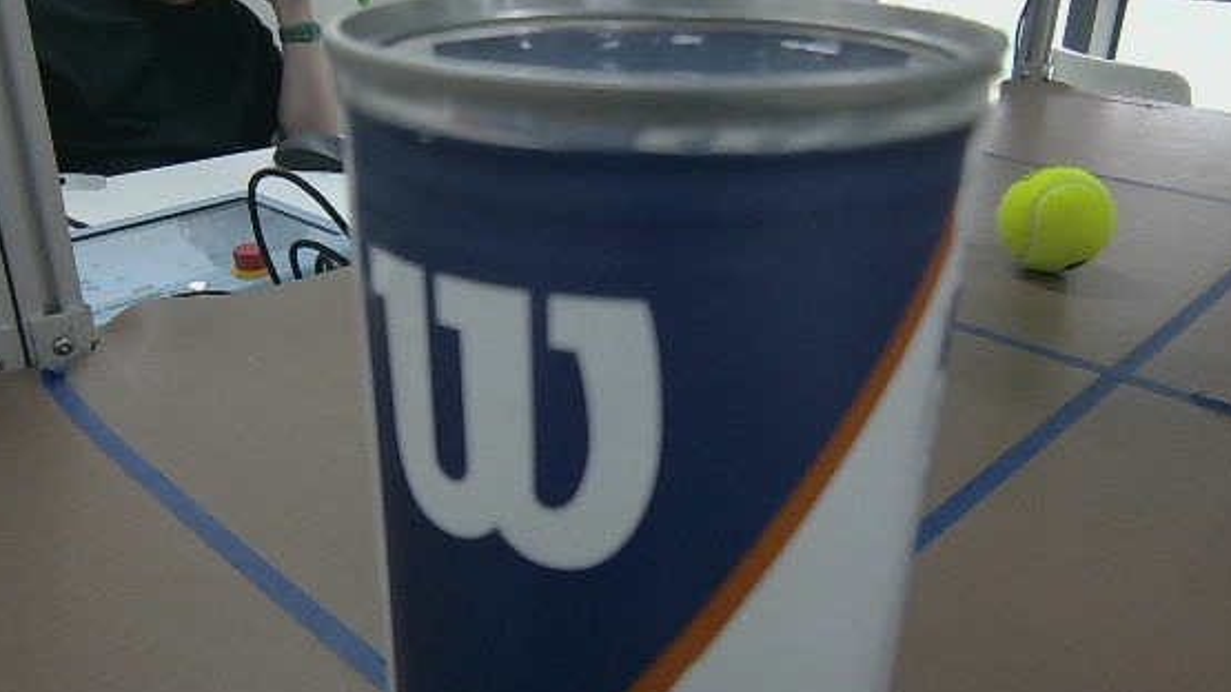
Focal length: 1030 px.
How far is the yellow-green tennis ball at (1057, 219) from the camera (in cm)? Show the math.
Real span ≈ 6.3 cm
Edge pixels: (1033, 172), (1079, 263)
Span in the image = sqrt((1079 - 1033)^2 + (263 - 172)^2) = 102 px
Depth = focal length * real span / span in the image = 1030 * 6.3 / 102 = 63.6 cm
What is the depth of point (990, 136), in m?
1.006
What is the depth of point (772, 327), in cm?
9.6
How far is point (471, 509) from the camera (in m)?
0.111
